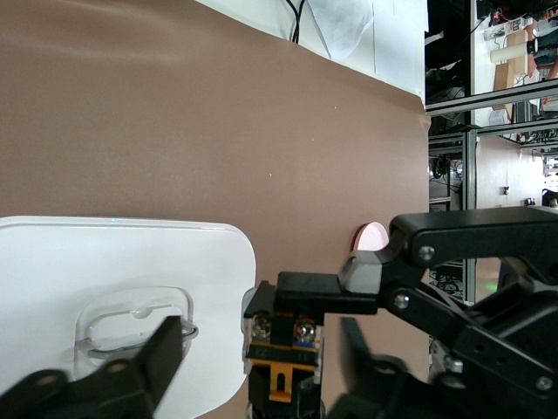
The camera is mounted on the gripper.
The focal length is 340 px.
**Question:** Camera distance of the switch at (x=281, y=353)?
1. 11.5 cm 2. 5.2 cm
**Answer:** 1

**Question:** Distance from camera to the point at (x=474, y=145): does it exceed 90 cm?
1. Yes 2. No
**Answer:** 1

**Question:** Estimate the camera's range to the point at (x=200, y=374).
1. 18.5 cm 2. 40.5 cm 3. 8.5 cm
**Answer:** 2

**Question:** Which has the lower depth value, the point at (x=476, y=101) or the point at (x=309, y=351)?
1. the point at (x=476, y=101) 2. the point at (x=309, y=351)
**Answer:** 2

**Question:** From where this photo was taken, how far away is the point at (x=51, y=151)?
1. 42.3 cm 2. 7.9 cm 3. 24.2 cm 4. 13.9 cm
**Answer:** 1

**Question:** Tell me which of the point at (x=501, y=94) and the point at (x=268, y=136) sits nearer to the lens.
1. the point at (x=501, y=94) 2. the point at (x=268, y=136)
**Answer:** 2

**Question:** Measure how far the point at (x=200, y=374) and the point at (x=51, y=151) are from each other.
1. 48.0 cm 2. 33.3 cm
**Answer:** 2

